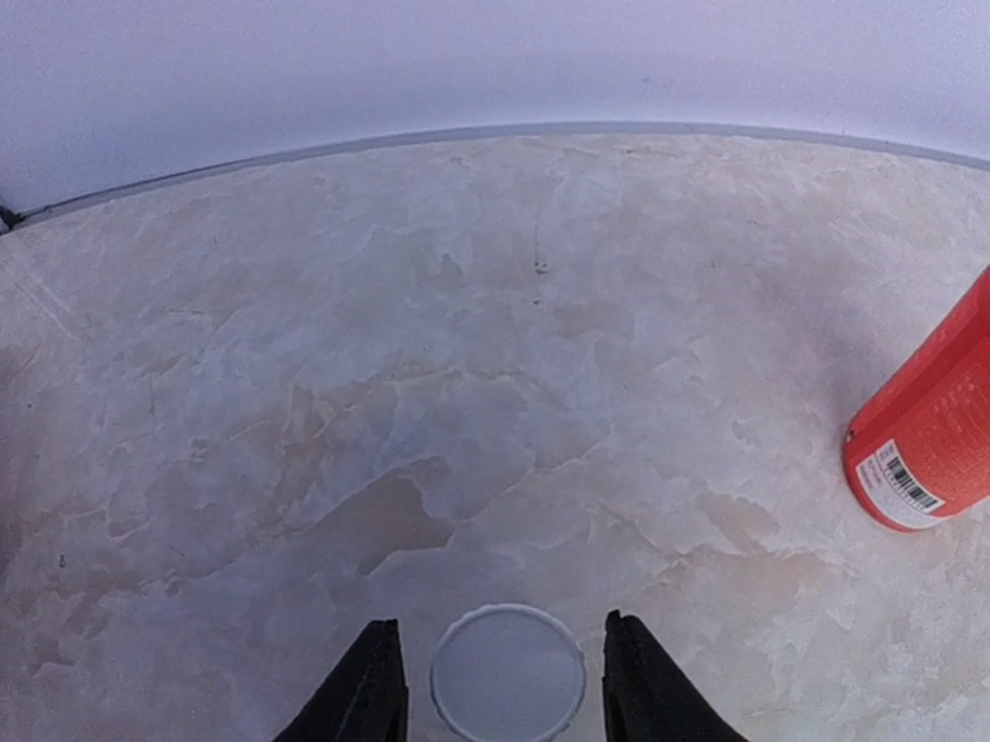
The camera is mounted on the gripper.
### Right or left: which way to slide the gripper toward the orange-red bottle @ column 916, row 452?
right

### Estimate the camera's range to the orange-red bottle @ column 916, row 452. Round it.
12 centimeters

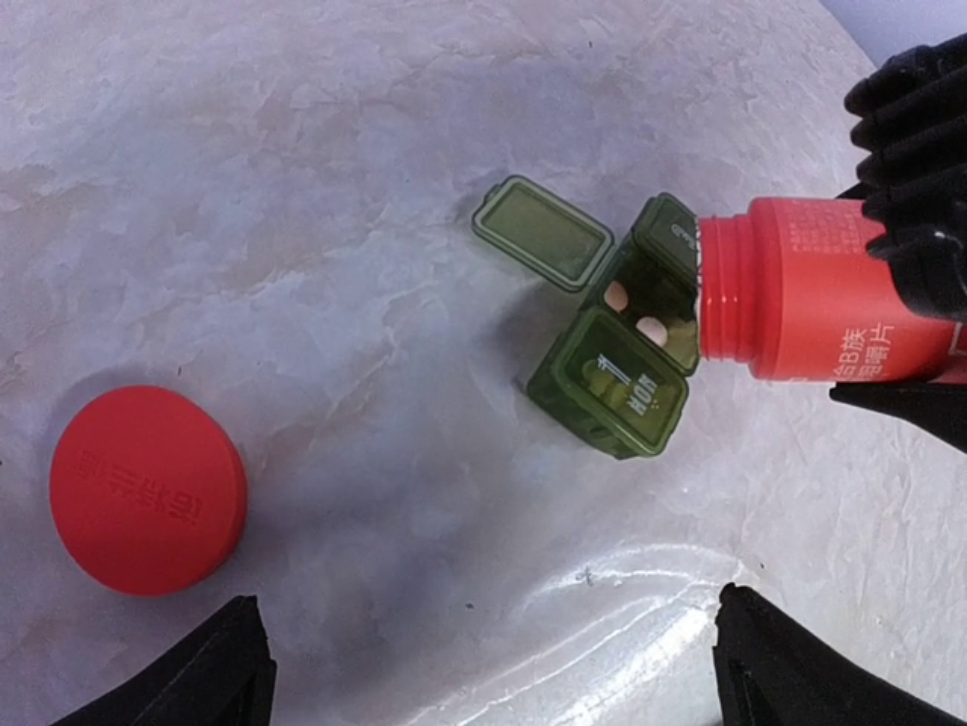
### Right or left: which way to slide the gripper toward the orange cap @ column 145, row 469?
left

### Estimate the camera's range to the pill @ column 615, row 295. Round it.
15 centimeters

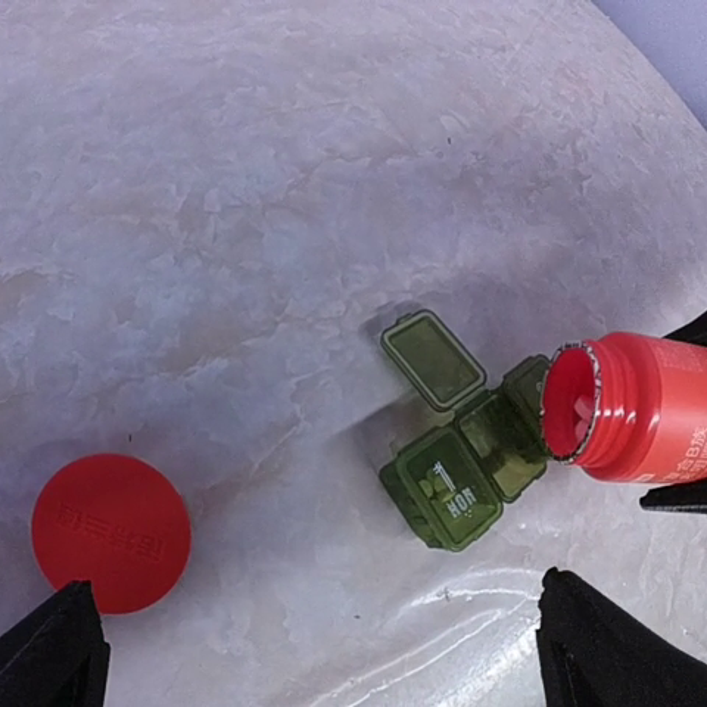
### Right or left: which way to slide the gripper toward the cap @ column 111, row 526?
left

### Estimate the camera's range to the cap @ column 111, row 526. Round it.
15 centimeters

